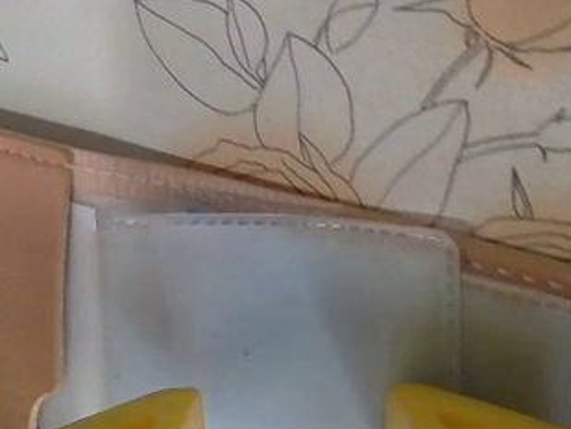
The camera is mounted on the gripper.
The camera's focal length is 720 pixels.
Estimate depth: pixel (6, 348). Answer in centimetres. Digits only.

13.2

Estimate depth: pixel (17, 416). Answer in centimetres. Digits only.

13.6

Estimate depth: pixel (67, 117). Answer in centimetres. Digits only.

12.1

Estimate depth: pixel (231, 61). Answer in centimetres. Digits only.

10.1

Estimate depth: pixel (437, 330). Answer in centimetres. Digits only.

9.3

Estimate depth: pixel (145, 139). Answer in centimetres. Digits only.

11.3

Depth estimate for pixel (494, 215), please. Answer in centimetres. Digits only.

8.8

